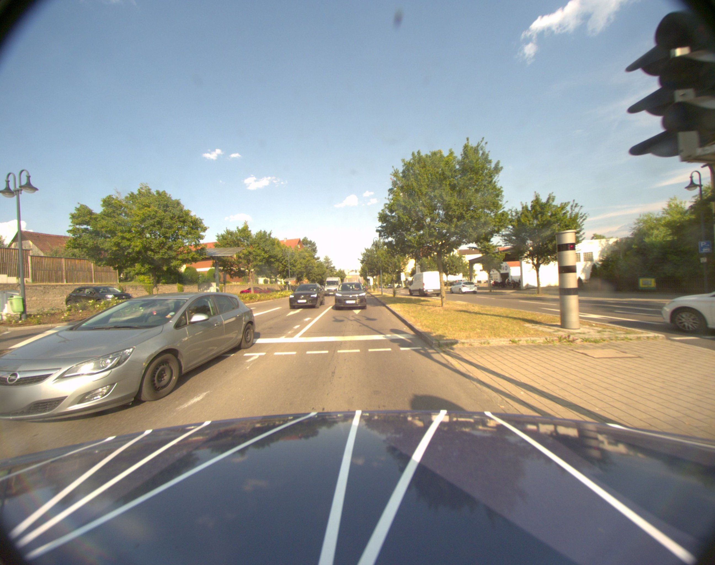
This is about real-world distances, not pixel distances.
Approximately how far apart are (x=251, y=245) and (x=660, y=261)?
3234 cm

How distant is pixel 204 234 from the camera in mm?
18072

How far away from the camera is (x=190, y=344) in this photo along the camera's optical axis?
13.5ft

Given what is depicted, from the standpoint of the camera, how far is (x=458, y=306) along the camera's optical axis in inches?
555

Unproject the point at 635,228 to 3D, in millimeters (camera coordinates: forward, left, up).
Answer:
(24998, -27532, 5676)

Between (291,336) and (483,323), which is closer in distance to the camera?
(291,336)

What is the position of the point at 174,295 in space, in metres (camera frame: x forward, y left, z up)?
(31.71, 23.33, -1.22)

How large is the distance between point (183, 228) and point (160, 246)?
1938mm

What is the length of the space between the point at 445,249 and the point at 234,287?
38.2 metres

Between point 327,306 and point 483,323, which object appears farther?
point 327,306

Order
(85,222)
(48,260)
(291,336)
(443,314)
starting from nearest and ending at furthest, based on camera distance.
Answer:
(291,336) → (443,314) → (85,222) → (48,260)

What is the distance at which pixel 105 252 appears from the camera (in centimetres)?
1601

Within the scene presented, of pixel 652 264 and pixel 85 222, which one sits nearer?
pixel 85 222

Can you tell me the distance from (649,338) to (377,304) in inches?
553

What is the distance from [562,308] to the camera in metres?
6.84

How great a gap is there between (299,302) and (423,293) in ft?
44.9

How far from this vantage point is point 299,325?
10170mm

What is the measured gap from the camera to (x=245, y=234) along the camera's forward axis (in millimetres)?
25348

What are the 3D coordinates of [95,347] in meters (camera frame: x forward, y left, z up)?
(3.33, 3.50, -0.83)

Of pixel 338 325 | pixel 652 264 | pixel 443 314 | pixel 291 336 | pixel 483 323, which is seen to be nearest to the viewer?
pixel 291 336

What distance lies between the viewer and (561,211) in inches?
778

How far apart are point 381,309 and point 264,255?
15.1 m

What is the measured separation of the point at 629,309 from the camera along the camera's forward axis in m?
11.8
